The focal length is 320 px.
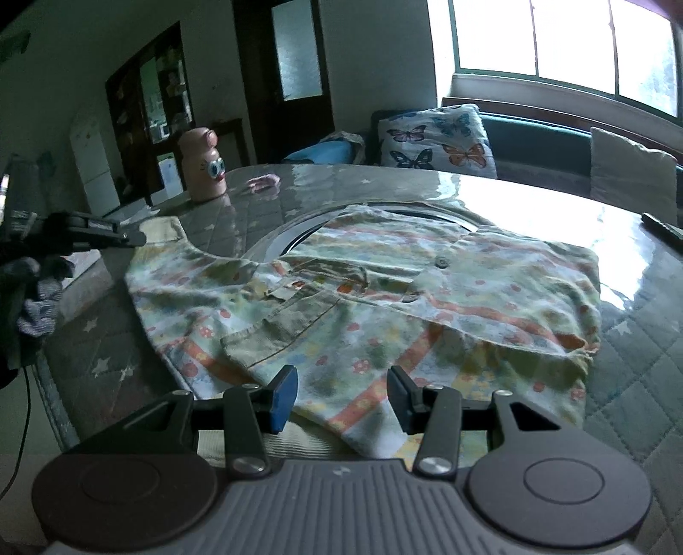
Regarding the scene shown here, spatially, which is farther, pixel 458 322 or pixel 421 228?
pixel 421 228

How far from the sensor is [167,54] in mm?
2310

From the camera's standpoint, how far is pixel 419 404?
0.313 ft

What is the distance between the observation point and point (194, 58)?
2.184m

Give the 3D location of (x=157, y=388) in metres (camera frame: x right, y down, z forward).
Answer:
(-0.142, 0.071, 0.208)

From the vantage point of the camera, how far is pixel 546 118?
5.093ft

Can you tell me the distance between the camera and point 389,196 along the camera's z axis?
19.09 inches

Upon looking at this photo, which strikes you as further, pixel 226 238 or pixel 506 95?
pixel 506 95

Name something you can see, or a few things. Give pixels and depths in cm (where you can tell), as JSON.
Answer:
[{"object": "floral garment", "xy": [366, 308], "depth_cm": 23.5}, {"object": "table", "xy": [631, 342]}]

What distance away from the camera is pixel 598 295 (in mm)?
220

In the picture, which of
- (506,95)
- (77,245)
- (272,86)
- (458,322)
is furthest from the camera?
(272,86)

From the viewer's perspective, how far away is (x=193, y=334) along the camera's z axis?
233mm

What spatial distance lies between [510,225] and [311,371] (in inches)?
13.06

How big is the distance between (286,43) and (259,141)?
96.9 cm

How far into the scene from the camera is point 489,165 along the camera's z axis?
56.71 inches

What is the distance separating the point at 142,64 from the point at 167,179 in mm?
1725

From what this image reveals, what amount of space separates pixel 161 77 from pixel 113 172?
170.1 centimetres

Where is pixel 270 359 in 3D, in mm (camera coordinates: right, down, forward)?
(-48, 43, 207)
